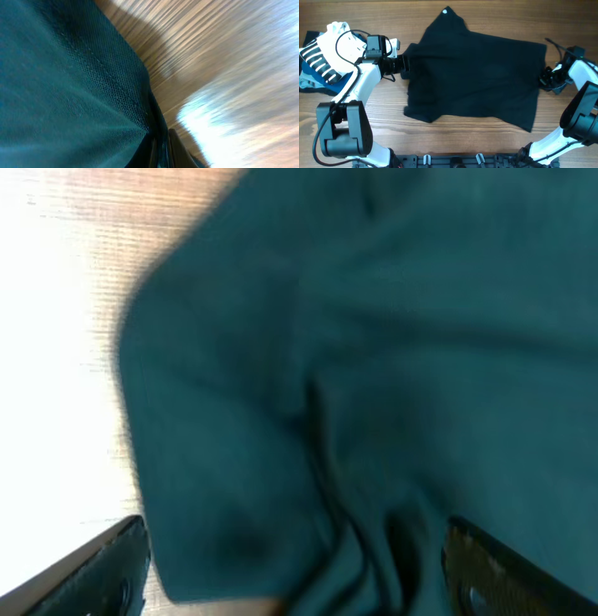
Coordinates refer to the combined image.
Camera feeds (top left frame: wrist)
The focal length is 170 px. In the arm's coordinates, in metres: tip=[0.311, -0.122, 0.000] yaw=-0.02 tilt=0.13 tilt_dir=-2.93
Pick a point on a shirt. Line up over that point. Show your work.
Shirt: at (63, 95)
Where the gripper would land: (166, 121)
Error right in the picture ~ -0.062 m
Error up in the picture ~ 0.017 m
Picture right, in the arm's axes = (cos(yaw), sin(yaw)) = (cos(-0.02), sin(-0.02)) = (1.000, -0.020)
Picture up, in the arm's axes = (-sin(yaw), cos(yaw)) = (0.020, 1.000)
Move = error right * picture right + error up * picture up = -0.062 * (1.000, -0.020) + 0.017 * (0.020, 1.000) = (-0.062, 0.018) m
Target = tip + move = (0.311, -0.122) + (-0.062, 0.018) = (0.249, -0.104) m
Length of the move = sqrt((-0.062)**2 + 0.018**2) = 0.065 m
Lined up before moving (within 0.02 m)? 0.065 >= 0.02, so no
